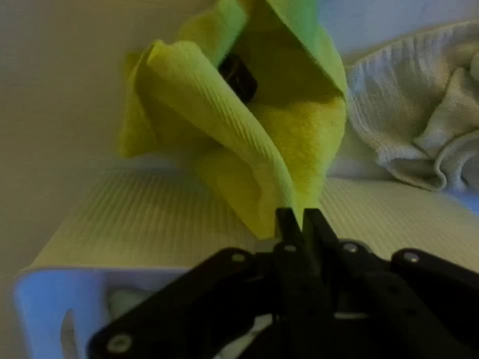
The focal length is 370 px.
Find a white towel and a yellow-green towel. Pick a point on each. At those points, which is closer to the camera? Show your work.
White towel: at (450, 90), depth ≈ 32.5 cm
Yellow-green towel: at (258, 146), depth ≈ 18.9 cm
Comparison: 18.9 < 32.5
Closer to the camera: yellow-green towel
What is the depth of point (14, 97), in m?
0.327
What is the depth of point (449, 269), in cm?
11.4
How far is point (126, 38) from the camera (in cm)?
30.8
